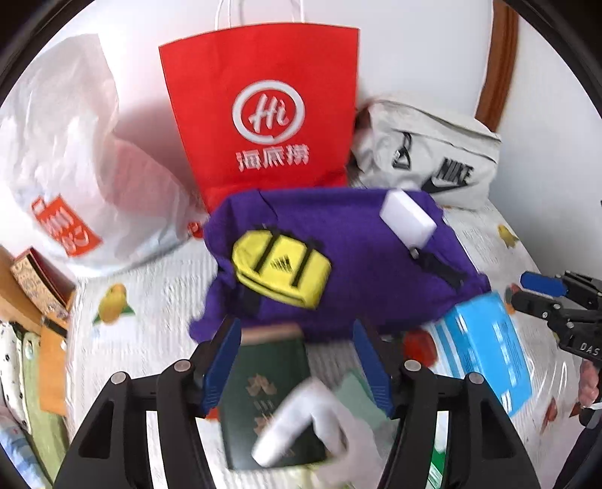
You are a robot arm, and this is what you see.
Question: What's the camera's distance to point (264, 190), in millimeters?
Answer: 325 mm

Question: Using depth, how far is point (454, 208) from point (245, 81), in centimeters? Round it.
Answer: 43 cm

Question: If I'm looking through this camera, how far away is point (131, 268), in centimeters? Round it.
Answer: 29 cm

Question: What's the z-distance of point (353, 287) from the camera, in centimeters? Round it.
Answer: 27 cm

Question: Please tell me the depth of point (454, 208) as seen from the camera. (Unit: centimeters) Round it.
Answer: 38 cm

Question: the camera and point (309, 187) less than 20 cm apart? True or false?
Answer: false

